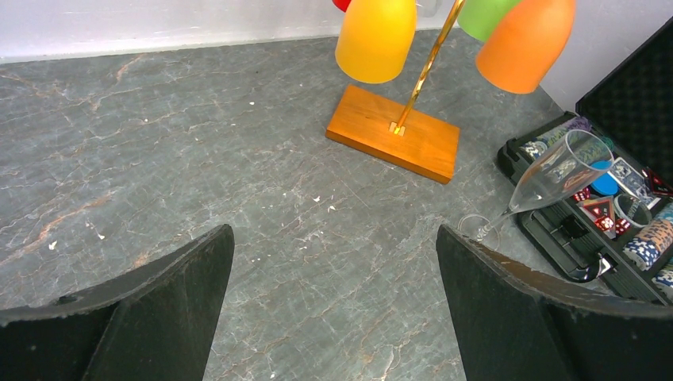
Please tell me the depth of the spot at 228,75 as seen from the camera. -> 0.581 metres.
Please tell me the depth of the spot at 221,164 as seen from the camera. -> 0.486 metres.
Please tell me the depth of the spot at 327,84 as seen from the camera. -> 0.622 metres.
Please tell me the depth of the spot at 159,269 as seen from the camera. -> 0.096 metres.
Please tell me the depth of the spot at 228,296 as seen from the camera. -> 0.396 metres.
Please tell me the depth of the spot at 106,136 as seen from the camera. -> 0.472 metres.
